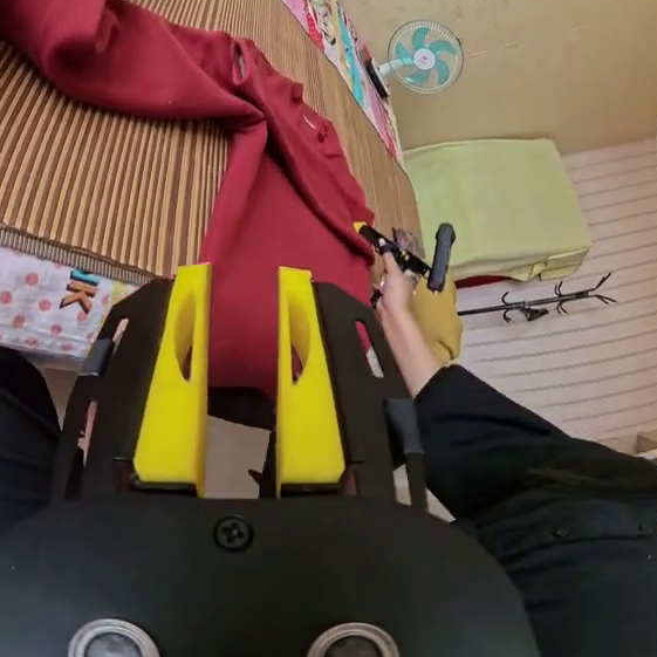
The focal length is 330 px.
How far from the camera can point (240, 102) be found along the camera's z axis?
370 mm

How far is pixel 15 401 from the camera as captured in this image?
8.82 inches

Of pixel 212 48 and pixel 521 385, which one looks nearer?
pixel 212 48

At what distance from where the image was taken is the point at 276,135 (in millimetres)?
477

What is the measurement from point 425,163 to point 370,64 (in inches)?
46.44

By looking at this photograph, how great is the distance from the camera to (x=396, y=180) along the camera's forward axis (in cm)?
144.1

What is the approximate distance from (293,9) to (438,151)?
210.8cm

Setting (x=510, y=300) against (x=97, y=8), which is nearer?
(x=97, y=8)

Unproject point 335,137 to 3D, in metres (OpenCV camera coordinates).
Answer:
(0.036, -0.472, 0.745)

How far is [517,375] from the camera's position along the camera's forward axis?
2552mm

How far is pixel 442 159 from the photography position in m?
2.514

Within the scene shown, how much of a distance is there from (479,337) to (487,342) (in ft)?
0.261

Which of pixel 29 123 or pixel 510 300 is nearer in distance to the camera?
pixel 29 123

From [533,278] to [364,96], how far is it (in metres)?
2.122

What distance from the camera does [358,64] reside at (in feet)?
4.424

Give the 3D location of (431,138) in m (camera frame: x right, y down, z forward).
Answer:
(0.942, -1.530, 2.461)

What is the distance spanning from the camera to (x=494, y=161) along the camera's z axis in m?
2.398

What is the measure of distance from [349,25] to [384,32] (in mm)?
277

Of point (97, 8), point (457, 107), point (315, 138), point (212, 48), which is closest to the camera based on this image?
point (97, 8)

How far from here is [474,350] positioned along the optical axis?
2.684 m

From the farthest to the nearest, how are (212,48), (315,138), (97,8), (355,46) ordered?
(355,46) → (315,138) → (212,48) → (97,8)

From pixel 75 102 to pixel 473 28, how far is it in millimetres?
2378

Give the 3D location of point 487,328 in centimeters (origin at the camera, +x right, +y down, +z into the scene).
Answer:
(133.1, 3.3, 265.7)
